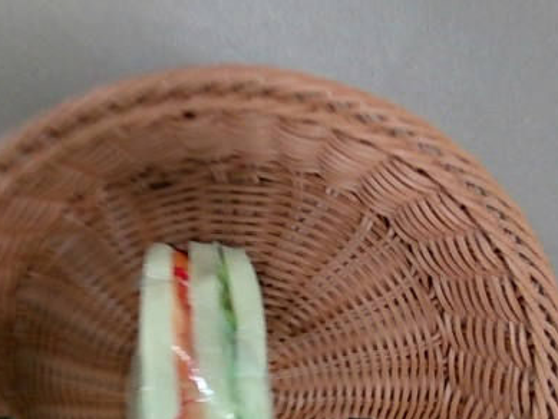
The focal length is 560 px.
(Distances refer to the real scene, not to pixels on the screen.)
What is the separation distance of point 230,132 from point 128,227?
0.07 m

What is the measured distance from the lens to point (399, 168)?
8.64 inches

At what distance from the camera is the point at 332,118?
20.5cm

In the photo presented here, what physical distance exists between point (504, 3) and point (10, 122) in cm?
22.3

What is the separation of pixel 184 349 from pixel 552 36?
0.674 ft

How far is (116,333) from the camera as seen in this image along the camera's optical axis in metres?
0.27

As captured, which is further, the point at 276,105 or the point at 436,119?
the point at 436,119

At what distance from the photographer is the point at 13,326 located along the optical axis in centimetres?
26.2

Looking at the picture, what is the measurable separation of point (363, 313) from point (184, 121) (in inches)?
5.05

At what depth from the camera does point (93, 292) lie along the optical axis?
0.858 feet

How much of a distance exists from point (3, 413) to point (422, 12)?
275 mm

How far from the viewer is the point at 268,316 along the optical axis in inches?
10.54

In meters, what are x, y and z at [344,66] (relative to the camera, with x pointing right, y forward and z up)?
(0.028, 0.254, 0.062)

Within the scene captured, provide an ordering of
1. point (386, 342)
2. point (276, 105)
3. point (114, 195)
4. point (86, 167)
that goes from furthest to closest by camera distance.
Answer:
point (386, 342) → point (114, 195) → point (86, 167) → point (276, 105)

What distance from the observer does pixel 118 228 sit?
0.839 ft

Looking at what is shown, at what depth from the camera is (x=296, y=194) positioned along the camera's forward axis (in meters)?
0.26

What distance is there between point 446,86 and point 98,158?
15.6 centimetres

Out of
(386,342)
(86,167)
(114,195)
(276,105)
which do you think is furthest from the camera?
(386,342)

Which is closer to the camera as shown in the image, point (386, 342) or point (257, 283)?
point (257, 283)

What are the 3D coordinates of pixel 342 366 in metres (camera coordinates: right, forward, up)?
(0.031, 0.276, -0.079)

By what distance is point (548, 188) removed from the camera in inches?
10.69

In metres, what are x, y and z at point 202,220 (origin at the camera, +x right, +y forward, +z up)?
(-0.036, 0.257, -0.005)

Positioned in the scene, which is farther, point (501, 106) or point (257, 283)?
point (501, 106)
